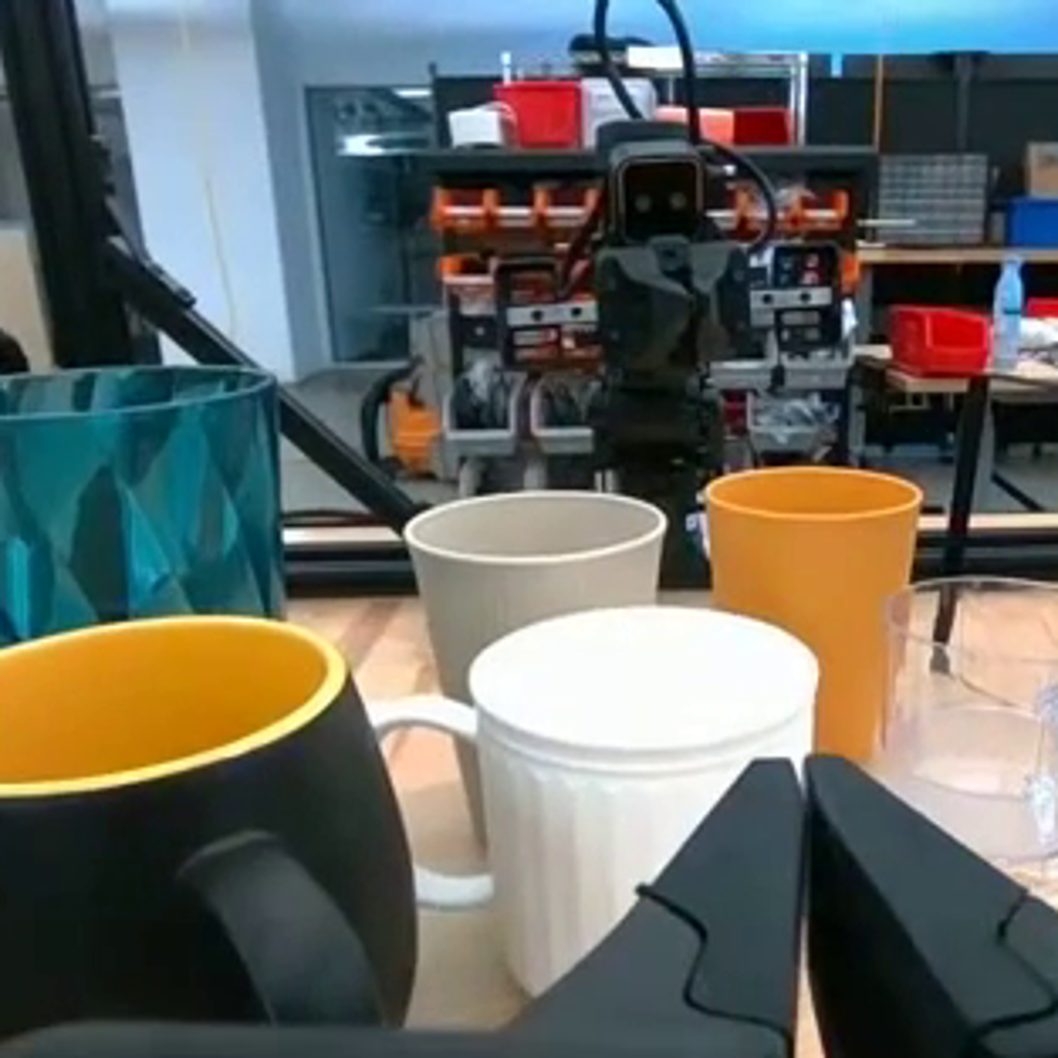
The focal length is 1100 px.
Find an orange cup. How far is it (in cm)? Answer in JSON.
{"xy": [806, 525], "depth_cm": 36.7}
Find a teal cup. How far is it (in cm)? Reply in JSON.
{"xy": [92, 474], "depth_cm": 24.9}
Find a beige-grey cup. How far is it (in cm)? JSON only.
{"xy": [542, 529], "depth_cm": 37.9}
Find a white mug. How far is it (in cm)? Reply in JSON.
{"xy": [633, 698], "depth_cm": 26.1}
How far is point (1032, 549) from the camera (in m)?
0.789
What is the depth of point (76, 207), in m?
0.664
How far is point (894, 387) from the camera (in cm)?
235.3
